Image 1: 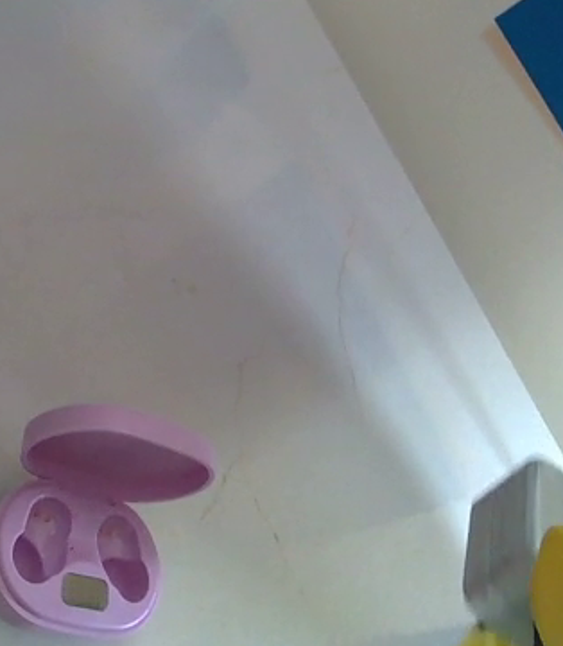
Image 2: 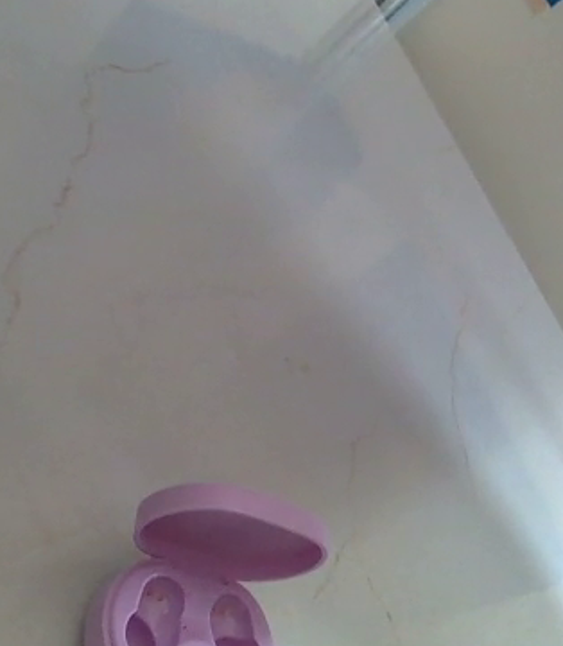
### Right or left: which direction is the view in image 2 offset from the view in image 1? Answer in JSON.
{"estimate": "left"}

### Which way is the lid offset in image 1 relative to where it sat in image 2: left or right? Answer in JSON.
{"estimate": "left"}

